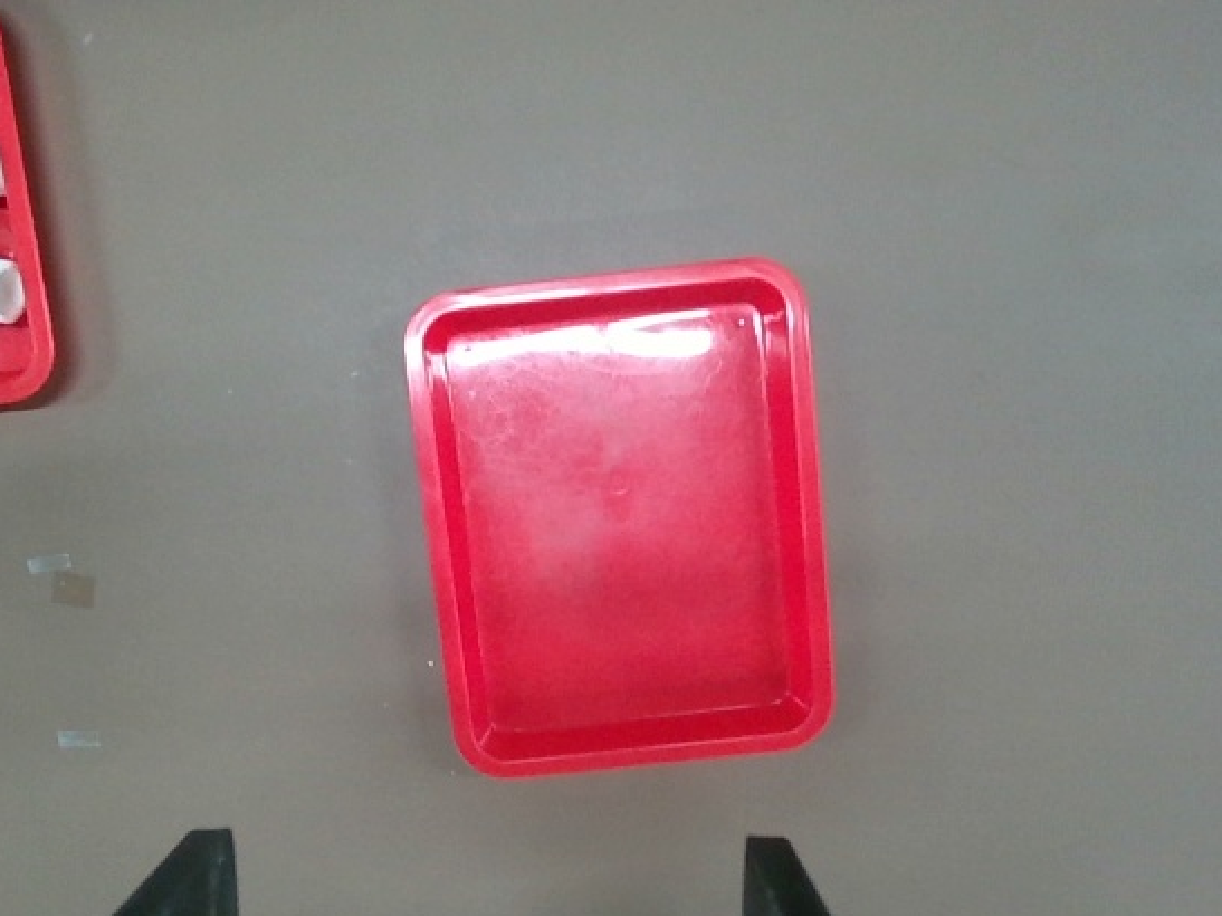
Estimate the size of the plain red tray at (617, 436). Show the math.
Actual size ≈ 32.9 cm
Opposite edges: (600, 277), (653, 761)
Size in pixels = √((653 − 600)² + (761 − 277)²) = 487 px
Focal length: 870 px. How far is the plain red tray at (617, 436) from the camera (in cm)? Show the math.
Distance = focal length × actual size / size in pixels = 870 × 32.9 / 487 = 58.8 cm
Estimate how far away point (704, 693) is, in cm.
62.2
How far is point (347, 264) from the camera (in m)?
0.59
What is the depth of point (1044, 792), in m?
0.63
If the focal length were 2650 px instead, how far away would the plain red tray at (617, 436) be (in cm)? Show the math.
Distance = focal length × actual size / size in pixels = 2650 × 32.9 / 487 = 179.0 cm
